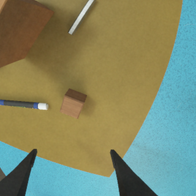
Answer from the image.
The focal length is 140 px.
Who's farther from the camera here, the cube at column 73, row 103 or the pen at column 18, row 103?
pen
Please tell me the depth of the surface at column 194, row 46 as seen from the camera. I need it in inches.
5.4
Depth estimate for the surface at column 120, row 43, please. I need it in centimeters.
14.4
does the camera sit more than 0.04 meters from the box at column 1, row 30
Yes.
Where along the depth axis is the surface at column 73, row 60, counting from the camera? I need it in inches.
6.1
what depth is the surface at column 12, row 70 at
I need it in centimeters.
16.3
